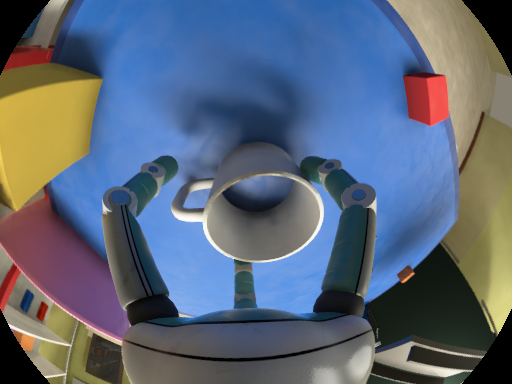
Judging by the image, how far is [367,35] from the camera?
0.096 m

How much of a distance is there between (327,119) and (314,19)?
107mm

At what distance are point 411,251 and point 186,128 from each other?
2.137 ft

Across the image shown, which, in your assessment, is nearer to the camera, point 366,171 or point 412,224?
point 366,171

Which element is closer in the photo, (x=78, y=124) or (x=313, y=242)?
(x=78, y=124)

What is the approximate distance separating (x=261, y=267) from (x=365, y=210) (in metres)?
0.245

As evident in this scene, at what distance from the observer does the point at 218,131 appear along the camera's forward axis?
15.0 centimetres

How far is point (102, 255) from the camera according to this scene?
0.806ft

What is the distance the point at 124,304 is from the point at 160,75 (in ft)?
0.560

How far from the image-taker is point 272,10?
0.290 ft

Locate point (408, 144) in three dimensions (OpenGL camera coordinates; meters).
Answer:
(0.219, 0.068, -0.167)

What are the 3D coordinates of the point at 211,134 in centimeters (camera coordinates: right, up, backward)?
(-4.2, 5.5, -15.1)

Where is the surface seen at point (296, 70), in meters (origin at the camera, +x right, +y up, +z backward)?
(0.037, 0.110, -0.123)

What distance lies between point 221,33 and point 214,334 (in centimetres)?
18.3

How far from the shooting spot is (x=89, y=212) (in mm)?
185

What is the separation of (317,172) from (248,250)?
96 mm

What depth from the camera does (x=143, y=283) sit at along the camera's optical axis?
40 millimetres

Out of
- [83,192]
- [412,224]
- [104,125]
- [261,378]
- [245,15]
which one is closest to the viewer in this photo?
[261,378]

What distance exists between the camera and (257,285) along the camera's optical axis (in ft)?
1.014

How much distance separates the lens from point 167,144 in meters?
0.151

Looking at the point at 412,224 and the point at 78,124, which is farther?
the point at 412,224

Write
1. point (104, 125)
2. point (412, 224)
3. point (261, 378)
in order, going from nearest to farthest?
point (261, 378), point (104, 125), point (412, 224)

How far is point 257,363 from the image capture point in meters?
0.017
